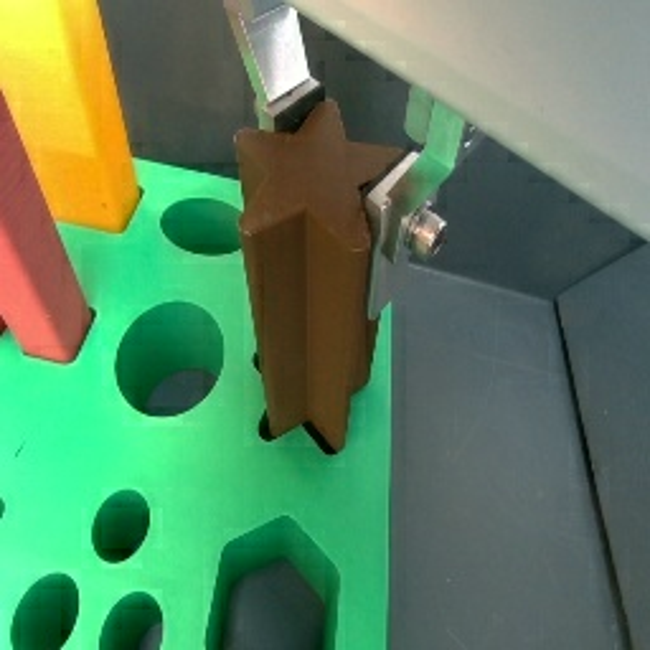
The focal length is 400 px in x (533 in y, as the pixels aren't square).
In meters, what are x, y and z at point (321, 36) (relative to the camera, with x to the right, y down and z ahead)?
(0.002, -0.142, 0.258)

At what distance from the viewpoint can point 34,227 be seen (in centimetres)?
15.6

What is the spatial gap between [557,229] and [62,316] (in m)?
0.318

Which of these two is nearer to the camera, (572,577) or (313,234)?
(313,234)

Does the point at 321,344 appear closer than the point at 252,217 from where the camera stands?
No

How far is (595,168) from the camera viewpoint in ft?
0.207

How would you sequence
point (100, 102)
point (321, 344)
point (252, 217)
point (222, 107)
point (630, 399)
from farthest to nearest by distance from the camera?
1. point (222, 107)
2. point (630, 399)
3. point (100, 102)
4. point (321, 344)
5. point (252, 217)

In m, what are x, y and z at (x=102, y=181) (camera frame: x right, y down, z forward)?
(-0.117, -0.058, 0.214)

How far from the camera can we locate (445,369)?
0.904 feet

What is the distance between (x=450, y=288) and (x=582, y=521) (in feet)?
0.478

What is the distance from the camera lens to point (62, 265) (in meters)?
0.176

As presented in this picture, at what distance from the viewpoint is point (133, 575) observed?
15.1cm

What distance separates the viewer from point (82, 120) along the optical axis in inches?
7.60

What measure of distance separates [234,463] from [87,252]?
0.130 metres

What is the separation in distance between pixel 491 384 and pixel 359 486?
0.142m

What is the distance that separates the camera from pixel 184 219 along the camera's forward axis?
26.0 cm

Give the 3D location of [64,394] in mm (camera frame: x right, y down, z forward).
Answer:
(-117, 24, 182)

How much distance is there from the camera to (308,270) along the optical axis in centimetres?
12.9

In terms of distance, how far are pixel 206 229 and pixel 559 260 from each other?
0.263 m

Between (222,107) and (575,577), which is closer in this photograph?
(575,577)

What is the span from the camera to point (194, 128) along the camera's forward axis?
29.9cm

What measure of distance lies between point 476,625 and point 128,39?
343 millimetres

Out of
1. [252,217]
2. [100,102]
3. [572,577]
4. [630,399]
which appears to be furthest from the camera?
[630,399]
